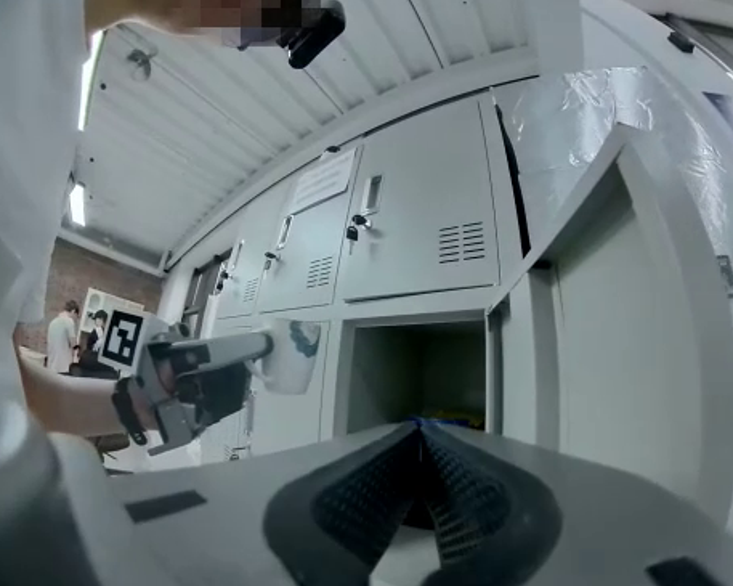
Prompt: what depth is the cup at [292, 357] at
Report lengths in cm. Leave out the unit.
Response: 28.5

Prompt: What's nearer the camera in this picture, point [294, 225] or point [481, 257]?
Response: point [481, 257]

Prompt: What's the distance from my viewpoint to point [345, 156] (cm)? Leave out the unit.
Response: 60.1

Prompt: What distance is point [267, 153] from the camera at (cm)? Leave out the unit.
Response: 190.9

